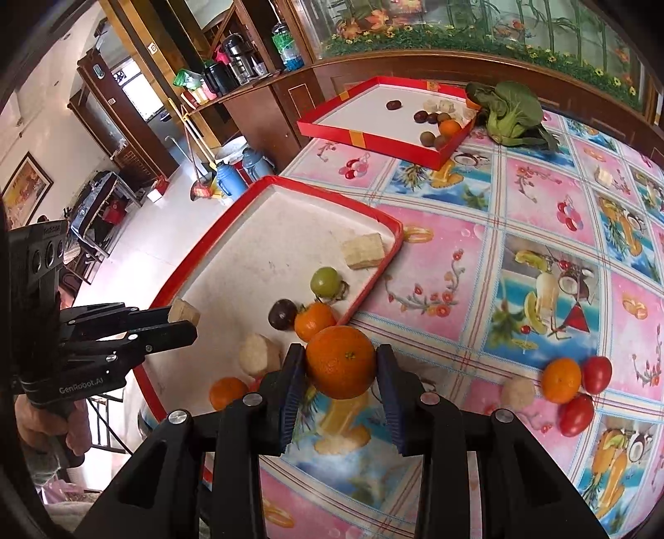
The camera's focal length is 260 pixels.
The camera depth at pixel (407, 451) is 6.5 cm.
Looking through the camera, pixel (537, 388) is about 14.6 cm away.
From the lens, pixel (388, 383) is about 9.3 cm away.
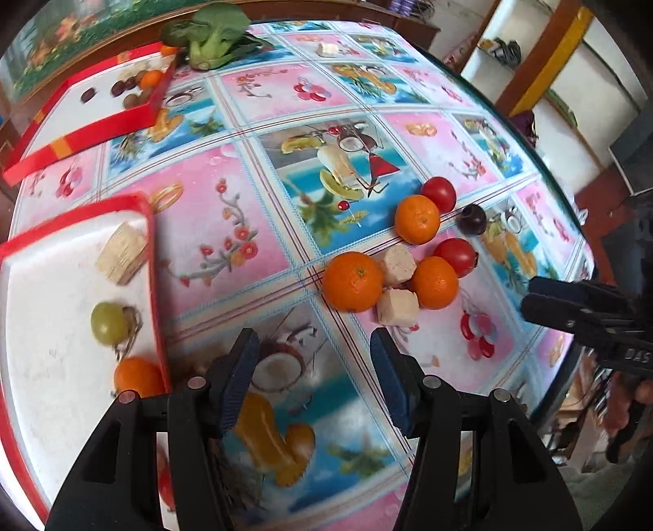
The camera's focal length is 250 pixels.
The camera depth at pixel (441, 298) is 14.3 cm.
Looking through the camera, pixel (185, 297) is about 14.6 cm away.
From the lens, pixel (440, 332) is about 16.2 cm away.
